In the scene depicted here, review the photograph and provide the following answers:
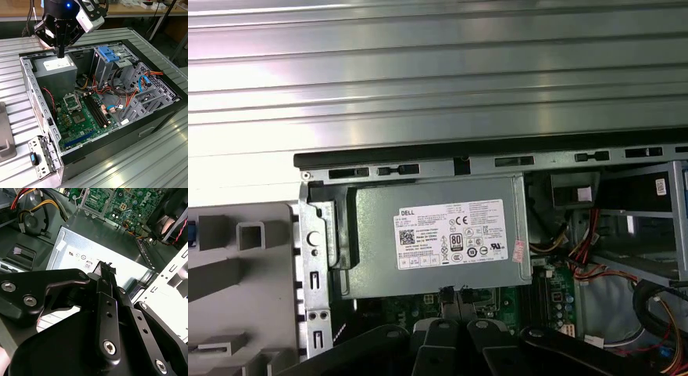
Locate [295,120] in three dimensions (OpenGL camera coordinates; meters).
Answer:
(-0.173, 0.087, -0.374)

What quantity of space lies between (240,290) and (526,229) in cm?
33.8

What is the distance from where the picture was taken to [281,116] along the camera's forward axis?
374 mm

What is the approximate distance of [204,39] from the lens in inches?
14.78

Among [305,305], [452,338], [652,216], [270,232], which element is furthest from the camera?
[270,232]

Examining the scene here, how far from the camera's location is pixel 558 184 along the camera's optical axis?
222 millimetres

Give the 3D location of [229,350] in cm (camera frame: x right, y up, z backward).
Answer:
(-22.7, -17.2, -33.3)

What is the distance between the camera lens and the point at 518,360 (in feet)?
0.289

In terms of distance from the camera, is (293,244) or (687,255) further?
(293,244)

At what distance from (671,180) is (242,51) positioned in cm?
46.6

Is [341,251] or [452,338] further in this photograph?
[341,251]

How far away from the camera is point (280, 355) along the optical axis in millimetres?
340

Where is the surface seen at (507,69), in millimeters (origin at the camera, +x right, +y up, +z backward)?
(86, 152, -382)

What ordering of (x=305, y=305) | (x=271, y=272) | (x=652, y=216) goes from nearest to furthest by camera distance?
(x=305, y=305) → (x=652, y=216) → (x=271, y=272)

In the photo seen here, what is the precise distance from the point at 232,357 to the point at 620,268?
1.416ft

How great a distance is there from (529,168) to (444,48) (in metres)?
0.241

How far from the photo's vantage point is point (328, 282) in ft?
0.655

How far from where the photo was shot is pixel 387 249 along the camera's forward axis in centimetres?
21.4

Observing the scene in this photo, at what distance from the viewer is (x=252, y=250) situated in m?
0.361

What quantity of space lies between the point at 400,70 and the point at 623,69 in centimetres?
28.0

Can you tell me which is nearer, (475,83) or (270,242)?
(270,242)

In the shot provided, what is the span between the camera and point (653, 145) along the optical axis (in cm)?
21.3

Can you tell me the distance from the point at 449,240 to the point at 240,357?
1.042 feet
